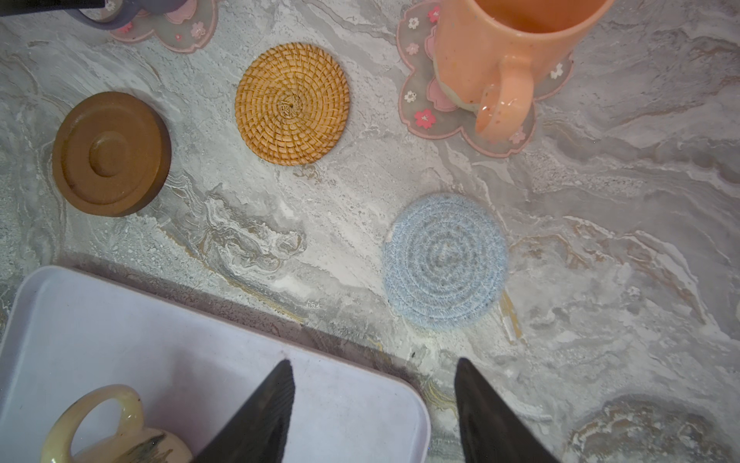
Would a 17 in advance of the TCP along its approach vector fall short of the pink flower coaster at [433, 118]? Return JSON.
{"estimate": false}
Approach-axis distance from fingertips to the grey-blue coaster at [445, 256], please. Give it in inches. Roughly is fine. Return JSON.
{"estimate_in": 5}
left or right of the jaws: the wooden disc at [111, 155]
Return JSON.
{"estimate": "left"}
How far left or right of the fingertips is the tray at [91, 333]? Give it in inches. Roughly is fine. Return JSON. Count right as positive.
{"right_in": -10}
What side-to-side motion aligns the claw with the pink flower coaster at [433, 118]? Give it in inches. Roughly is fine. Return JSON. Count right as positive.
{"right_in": 2}
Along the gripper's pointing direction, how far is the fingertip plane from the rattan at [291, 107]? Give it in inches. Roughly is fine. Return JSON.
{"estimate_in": 8}
